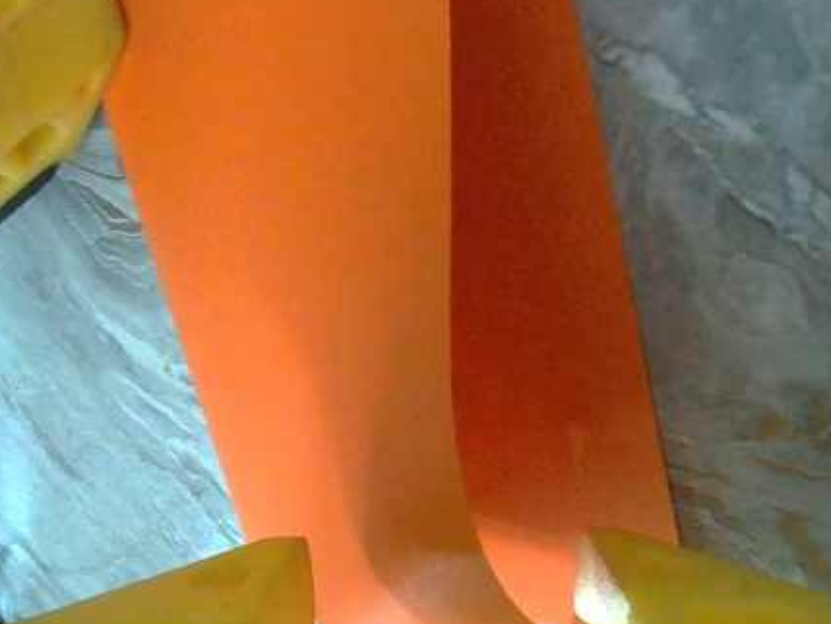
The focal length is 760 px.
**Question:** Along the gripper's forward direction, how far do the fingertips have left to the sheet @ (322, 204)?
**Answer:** 3.2 cm

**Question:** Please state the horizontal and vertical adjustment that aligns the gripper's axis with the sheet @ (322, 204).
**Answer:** 1.7 cm to the left, 3.6 cm up

